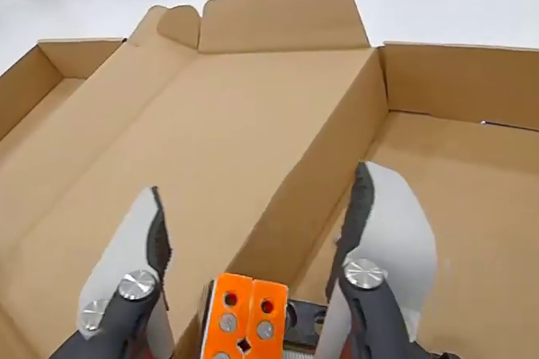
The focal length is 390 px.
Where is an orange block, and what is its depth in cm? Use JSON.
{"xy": [244, 325], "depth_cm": 15.7}
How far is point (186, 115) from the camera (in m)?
0.337
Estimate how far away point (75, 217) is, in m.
0.307
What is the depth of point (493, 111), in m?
0.274
